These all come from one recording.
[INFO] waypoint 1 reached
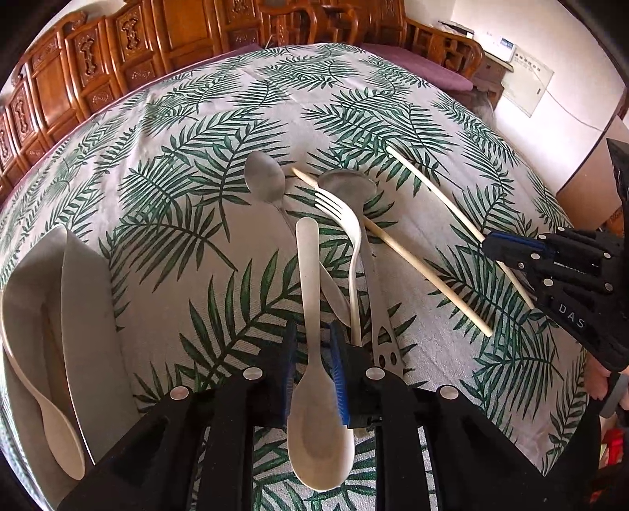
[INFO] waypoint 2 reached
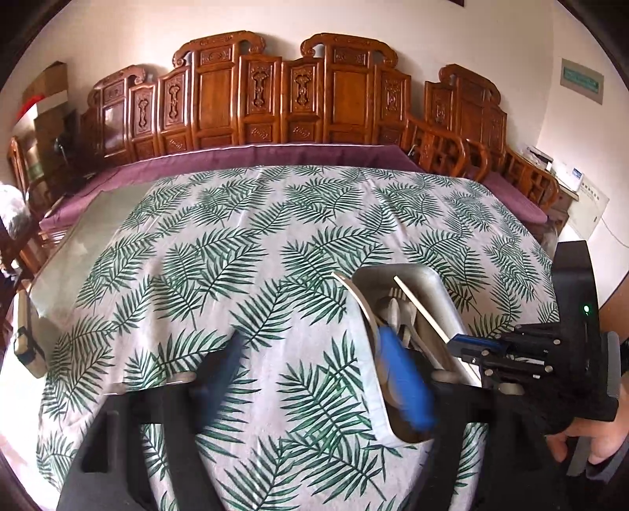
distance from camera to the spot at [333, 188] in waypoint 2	54.4 centimeters
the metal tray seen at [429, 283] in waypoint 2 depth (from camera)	30.3 centimeters
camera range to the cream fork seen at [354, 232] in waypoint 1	14.8 centimeters
